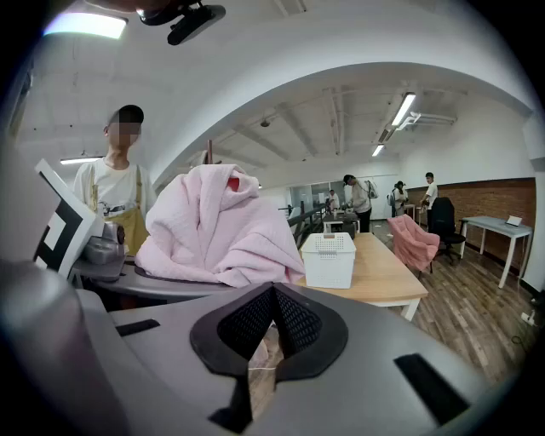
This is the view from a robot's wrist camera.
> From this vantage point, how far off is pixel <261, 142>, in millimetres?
4025
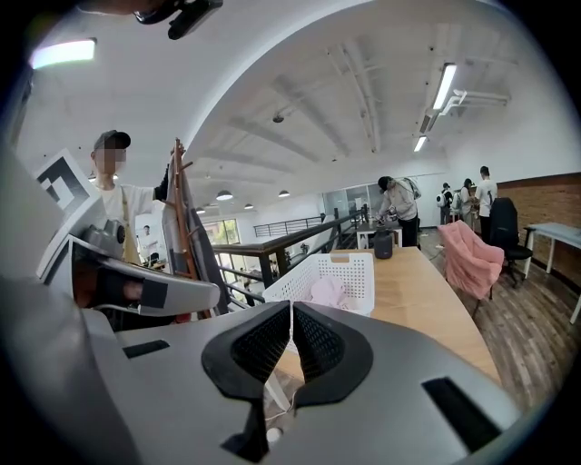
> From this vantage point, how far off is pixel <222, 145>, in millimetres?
3137
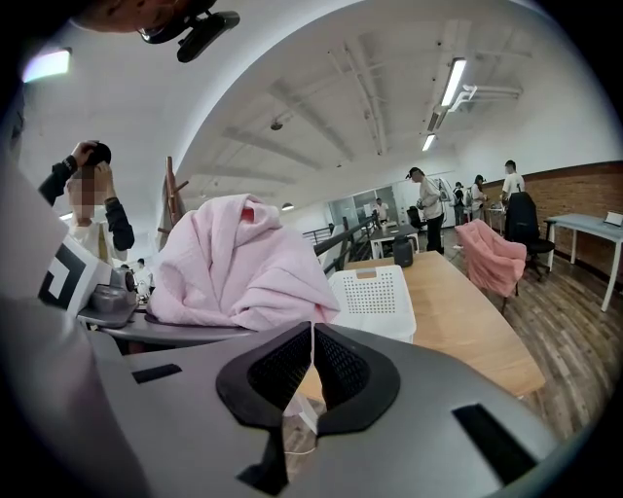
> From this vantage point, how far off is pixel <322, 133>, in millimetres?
3144
